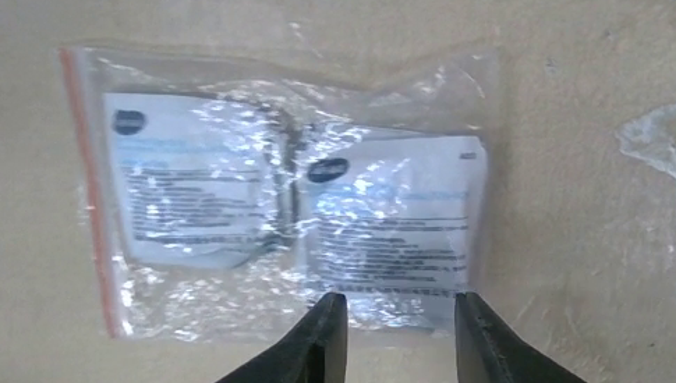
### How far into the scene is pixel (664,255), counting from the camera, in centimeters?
Around 15.5 centimeters

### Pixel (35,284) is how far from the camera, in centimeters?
Around 20.9 centimeters

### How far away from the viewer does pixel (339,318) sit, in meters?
Around 0.126 meters

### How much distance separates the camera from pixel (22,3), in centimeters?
Around 18.3 centimeters

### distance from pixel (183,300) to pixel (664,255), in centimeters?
Around 14.5 centimeters

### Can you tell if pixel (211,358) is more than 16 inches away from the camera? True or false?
False

